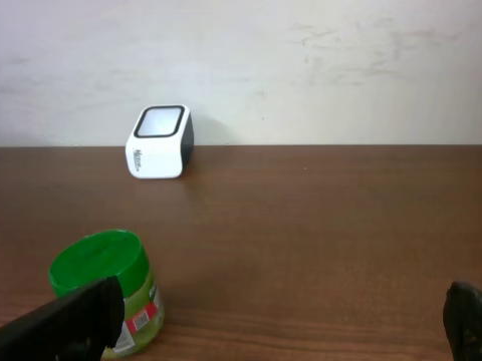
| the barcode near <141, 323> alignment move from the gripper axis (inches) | left by 4.1, down by 5.4 |
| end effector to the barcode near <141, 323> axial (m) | 0.110 |
